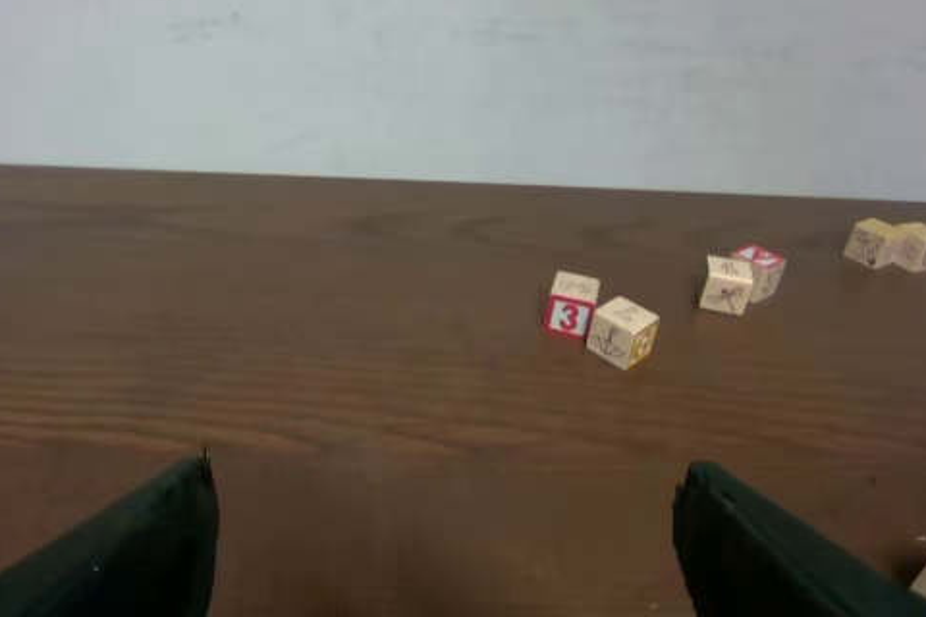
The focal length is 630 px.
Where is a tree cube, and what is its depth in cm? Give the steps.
Location: (622, 334)
Edges: (595, 319), (650, 346)
Span in the image = √((650 - 595)² + (346 - 319)²) = 61 px
True span ≈ 3.8 cm
Distance from the camera = focal length × true span / span in the image = 630 × 3.8 / 61 = 39.2 cm
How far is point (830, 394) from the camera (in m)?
0.379
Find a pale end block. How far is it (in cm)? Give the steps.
Location: (728, 282)
Edges: (722, 310), (733, 259)
Span in the image = √((733 - 722)² + (310 - 259)²) = 52 px
True span ≈ 3.7 cm
Distance from the camera = focal length × true span / span in the image = 630 × 3.7 / 52 = 44.8 cm
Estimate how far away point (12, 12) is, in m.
0.527
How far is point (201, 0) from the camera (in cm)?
52.7
